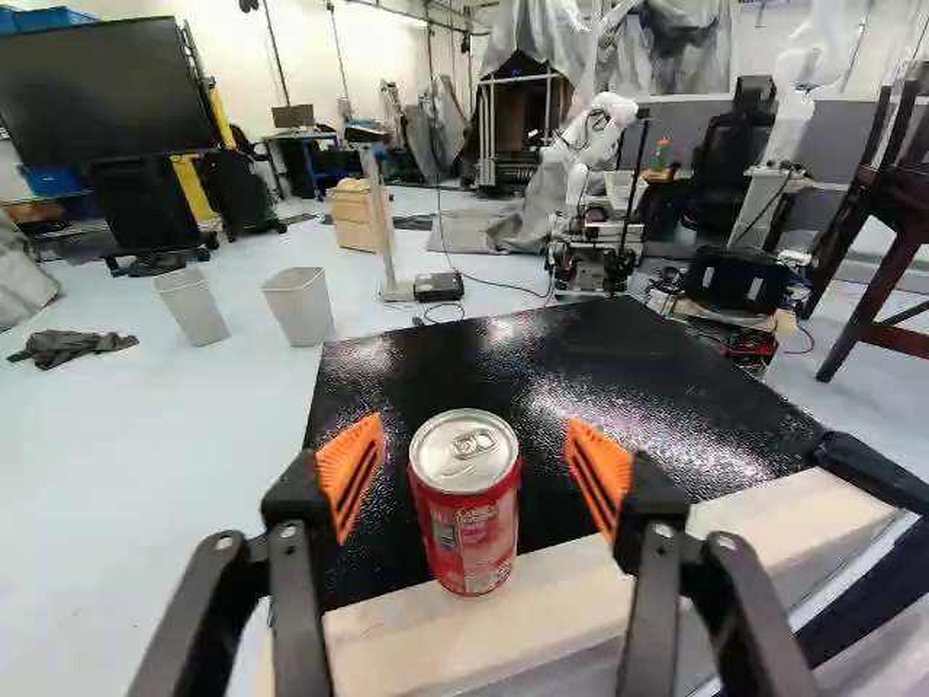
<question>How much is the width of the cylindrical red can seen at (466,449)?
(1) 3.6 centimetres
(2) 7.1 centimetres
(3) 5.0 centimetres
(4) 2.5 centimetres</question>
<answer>3</answer>
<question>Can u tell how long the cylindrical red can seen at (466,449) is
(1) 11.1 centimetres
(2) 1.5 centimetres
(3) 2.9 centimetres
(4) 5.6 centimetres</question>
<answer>1</answer>
